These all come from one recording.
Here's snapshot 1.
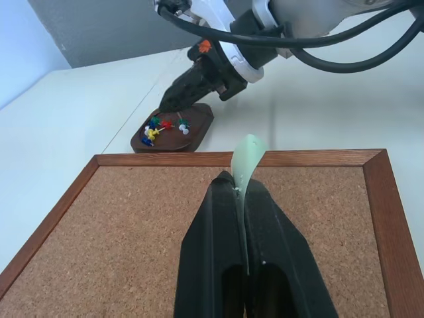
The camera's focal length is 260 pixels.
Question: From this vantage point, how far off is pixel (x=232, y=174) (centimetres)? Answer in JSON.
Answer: {"answer_cm": 9.3}

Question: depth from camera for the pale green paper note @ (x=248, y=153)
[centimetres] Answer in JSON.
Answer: {"answer_cm": 9.4}

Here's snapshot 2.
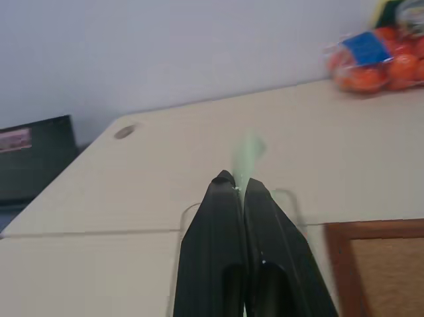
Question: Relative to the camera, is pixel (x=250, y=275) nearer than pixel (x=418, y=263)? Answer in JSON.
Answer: {"answer": true}

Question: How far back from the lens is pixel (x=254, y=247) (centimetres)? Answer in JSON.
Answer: {"answer_cm": 6.1}

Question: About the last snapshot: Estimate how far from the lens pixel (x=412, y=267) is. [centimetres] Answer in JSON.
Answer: {"answer_cm": 19.3}

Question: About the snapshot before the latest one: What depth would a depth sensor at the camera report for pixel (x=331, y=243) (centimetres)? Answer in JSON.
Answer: {"answer_cm": 16.3}

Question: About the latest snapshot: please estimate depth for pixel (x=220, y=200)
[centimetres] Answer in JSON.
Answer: {"answer_cm": 7.6}

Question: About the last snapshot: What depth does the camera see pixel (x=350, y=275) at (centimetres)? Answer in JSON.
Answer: {"answer_cm": 20.5}

